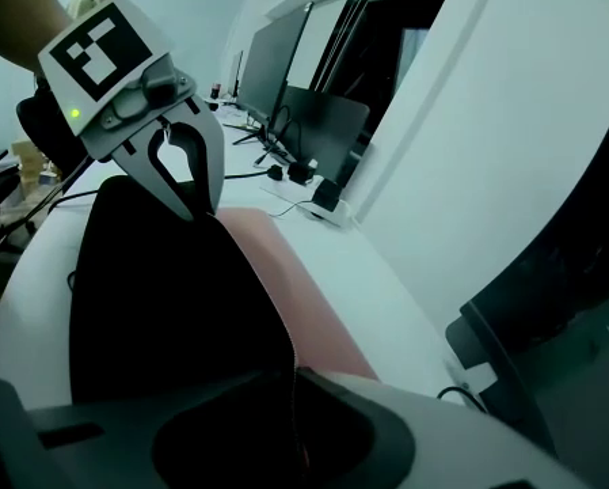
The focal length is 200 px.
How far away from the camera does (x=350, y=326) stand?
25.0cm

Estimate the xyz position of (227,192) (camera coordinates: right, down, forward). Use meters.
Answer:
(-0.155, -0.108, 0.396)

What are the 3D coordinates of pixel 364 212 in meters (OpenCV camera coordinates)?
(0.172, -0.094, 0.586)

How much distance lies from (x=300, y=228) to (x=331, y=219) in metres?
0.094

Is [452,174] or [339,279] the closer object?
[339,279]

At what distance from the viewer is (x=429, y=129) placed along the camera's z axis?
0.422 m

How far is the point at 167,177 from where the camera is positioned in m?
0.160

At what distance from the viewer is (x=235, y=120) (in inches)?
41.20

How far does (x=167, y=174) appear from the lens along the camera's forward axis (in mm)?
163

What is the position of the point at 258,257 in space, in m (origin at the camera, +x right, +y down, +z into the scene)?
(-0.064, 0.017, 0.277)

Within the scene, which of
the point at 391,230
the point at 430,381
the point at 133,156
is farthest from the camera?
the point at 391,230

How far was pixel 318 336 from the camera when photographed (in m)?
0.217

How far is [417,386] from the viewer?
0.211m

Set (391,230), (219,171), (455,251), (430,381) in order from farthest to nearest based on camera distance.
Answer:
(391,230), (455,251), (430,381), (219,171)

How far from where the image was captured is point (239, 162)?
1.799ft

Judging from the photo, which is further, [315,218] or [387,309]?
[315,218]

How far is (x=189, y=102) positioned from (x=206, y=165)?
0.058m

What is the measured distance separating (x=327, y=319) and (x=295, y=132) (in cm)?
71.0

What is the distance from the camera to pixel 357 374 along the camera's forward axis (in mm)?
196

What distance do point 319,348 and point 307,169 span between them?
0.386 metres

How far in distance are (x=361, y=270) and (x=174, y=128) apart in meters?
0.337

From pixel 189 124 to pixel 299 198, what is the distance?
0.318 meters

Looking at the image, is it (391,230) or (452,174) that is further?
(391,230)
